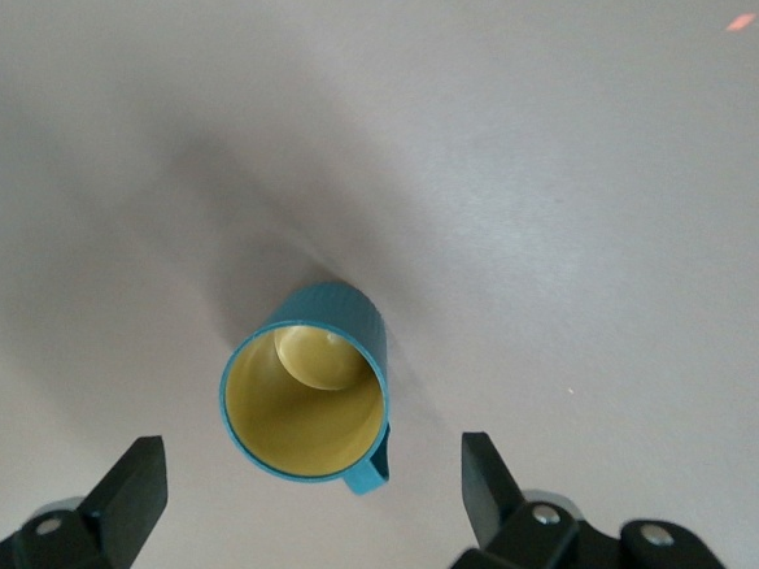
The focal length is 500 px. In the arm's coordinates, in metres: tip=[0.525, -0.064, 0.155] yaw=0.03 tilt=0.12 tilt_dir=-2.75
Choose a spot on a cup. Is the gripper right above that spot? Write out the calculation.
Cup: at (305, 396)
Spot straight below the gripper: (355, 317)
Error right in the picture: about -0.026 m
Error up in the picture: about -0.041 m
Picture right, in the arm's axes = (cos(yaw), sin(yaw)) = (cos(0.03), sin(0.03)) = (1.000, 0.030)
Picture up, in the arm's axes = (-sin(yaw), cos(yaw)) = (-0.030, 1.000)
Move = error right * picture right + error up * picture up = -0.026 * (1.000, 0.030) + (-0.041) * (-0.030, 1.000) = (-0.025, -0.042) m
Goal = tip + move = (0.525, -0.064) + (-0.025, -0.042) = (0.500, -0.106) m
Length of the move = sqrt((-0.025)^2 + (-0.042)^2) = 0.049 m
Lined up (within 0.02 m)? 0.049 >= 0.02, so no
